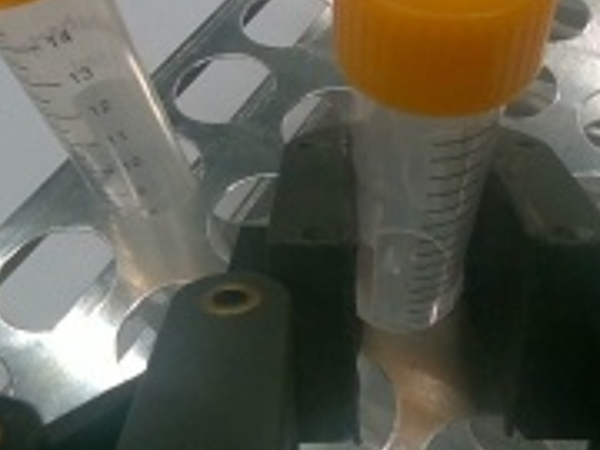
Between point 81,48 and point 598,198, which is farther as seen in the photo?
point 598,198

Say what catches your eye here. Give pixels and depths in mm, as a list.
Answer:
- orange-capped tube (438, 11): 55 mm

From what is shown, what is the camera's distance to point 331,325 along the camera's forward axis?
79 millimetres

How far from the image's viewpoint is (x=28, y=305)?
19.8cm

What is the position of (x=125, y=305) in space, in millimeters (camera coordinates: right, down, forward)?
(-26, 12, 111)

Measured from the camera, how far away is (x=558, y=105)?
0.420 feet

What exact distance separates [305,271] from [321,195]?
1.1cm

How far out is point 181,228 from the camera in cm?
11.9

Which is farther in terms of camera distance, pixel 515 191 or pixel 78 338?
pixel 78 338

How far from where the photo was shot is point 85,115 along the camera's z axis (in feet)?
0.337

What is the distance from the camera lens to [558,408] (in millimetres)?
82

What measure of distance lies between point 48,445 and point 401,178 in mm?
41

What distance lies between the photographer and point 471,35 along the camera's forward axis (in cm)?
5.5

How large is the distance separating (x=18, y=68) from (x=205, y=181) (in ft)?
0.121

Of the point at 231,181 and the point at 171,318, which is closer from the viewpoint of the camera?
the point at 171,318

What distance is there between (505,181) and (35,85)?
6.3cm

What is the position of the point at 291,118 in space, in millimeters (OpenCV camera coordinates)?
(-1, -19, 125)

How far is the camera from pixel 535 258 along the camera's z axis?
0.248 feet
